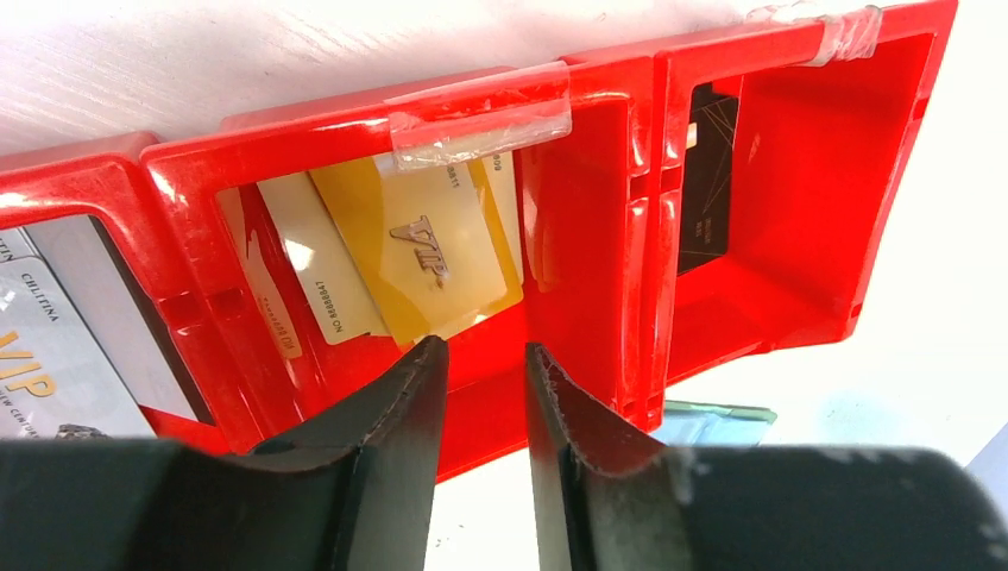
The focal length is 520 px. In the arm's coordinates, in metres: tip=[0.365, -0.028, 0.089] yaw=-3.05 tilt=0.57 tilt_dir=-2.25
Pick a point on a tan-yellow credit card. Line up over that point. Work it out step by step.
Tan-yellow credit card: at (341, 302)
Going straight down, the gripper lands at: (418, 257)
Gap right in the image ≈ -0.032 m
Gap up in the image ≈ -0.014 m
Image right, in the arm's axes = (cos(yaw), sin(yaw)) = (cos(-3.05), sin(-3.05)) = (-0.996, -0.091)
Image up, in the arm's axes = (-sin(yaw), cos(yaw)) = (0.091, -0.996)
Move = gap right × image right + gap up × image up = -0.032 × (-0.996, -0.091) + (-0.014) × (0.091, -0.996) = (0.031, 0.017) m
New position = tip + move = (0.365, -0.028) + (0.031, 0.017) = (0.396, -0.011) m
Length of the move = √(0.031² + 0.017²) = 0.035 m
Lined up already (within 0.02 m)? 0.035 ≥ 0.02, so no
